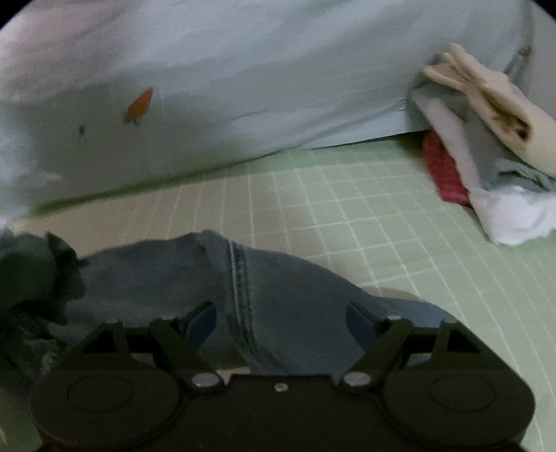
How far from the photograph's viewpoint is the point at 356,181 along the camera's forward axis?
37.7cm

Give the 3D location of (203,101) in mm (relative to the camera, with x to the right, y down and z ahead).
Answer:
(-101, -181, 277)

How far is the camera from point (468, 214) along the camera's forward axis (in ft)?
1.009

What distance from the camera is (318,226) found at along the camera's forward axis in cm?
30.8

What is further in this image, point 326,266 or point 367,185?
point 367,185

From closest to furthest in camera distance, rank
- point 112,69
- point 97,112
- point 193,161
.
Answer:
1. point 112,69
2. point 97,112
3. point 193,161

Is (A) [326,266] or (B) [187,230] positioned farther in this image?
(B) [187,230]

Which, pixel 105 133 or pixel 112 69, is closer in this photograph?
pixel 112 69

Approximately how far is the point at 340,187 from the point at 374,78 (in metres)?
0.194

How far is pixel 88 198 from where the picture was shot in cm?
38.1

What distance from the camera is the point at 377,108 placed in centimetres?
39.1

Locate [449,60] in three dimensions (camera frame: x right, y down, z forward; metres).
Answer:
(0.247, -0.275, 0.248)

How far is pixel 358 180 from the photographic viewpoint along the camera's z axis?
0.378 meters

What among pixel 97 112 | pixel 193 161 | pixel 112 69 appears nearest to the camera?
pixel 112 69

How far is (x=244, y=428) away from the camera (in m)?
0.041

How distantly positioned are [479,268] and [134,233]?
0.462 m

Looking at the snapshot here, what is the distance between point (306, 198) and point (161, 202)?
0.761 feet

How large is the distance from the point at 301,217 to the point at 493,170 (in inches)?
10.16

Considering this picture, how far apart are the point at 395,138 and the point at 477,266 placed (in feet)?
1.207

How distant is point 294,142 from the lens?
1.335ft

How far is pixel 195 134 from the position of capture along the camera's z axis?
1.044 ft

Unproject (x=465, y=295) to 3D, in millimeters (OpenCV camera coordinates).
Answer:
(191, 53, 218)

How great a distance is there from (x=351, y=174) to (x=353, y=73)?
0.535ft
